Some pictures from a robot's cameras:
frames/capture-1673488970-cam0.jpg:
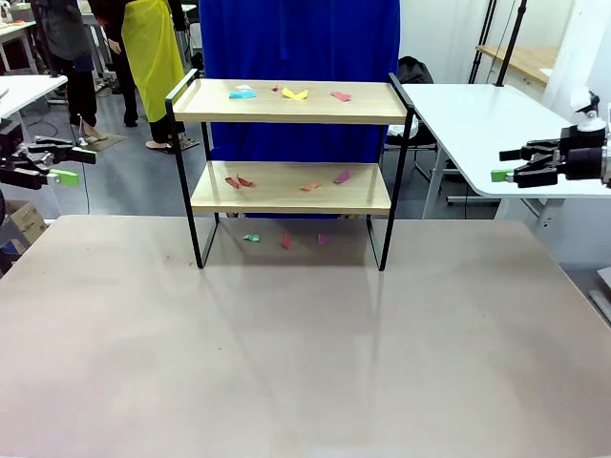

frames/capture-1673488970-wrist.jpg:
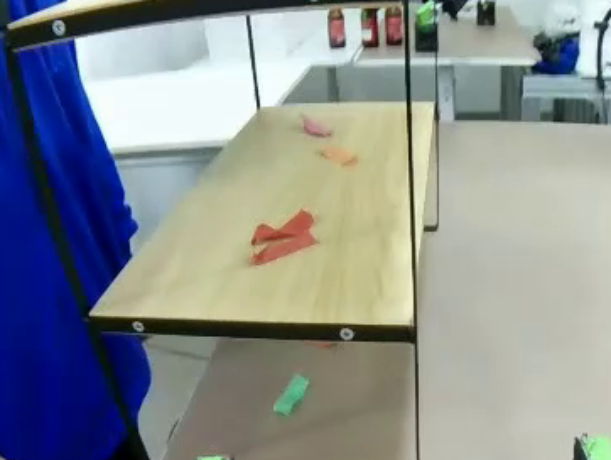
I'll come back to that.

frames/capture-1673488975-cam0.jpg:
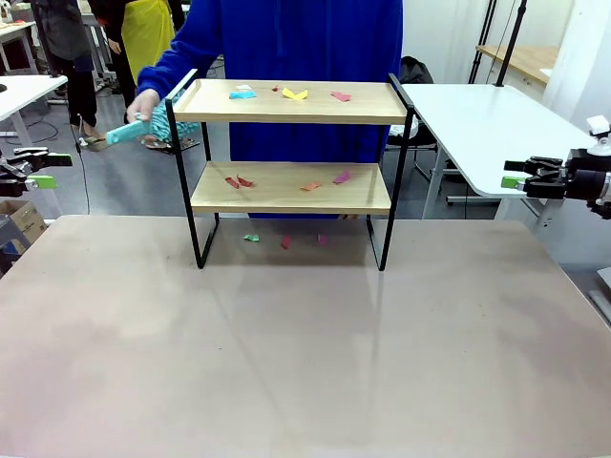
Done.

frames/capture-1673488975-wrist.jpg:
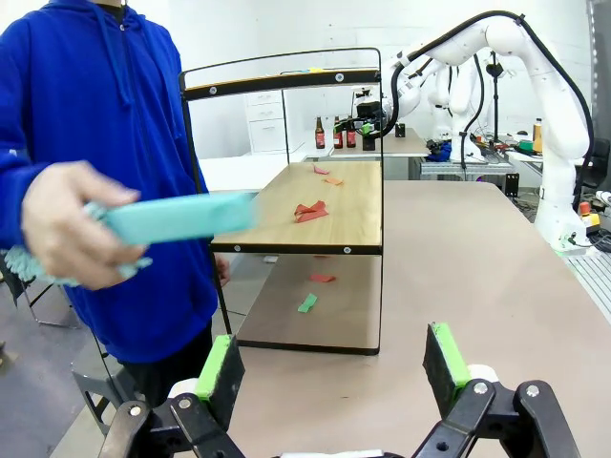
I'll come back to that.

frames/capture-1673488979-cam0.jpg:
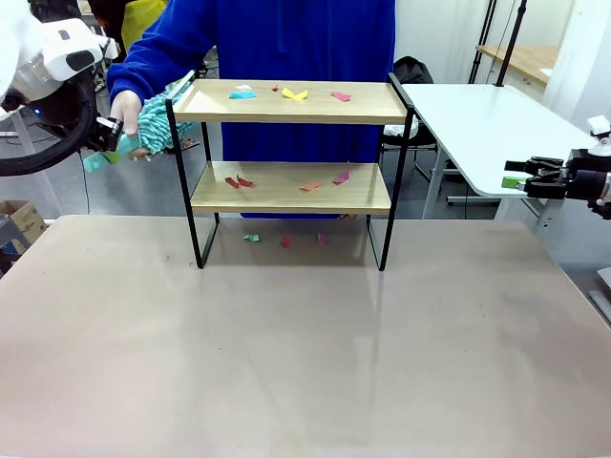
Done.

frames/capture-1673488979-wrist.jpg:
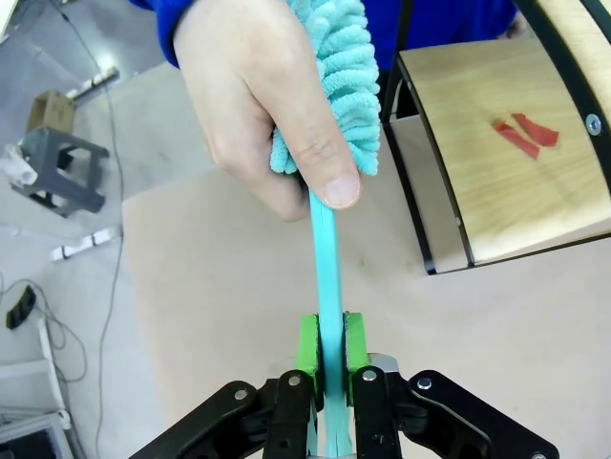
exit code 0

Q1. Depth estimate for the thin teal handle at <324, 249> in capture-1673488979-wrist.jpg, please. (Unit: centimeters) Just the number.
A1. 13.4

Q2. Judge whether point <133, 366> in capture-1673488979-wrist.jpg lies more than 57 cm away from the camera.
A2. Yes

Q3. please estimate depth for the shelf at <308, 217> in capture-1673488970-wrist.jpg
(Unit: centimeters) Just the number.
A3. 43.5

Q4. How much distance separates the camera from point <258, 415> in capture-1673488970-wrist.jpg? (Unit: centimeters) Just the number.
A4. 49.6

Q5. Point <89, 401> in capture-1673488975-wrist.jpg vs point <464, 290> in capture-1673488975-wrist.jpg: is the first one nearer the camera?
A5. No

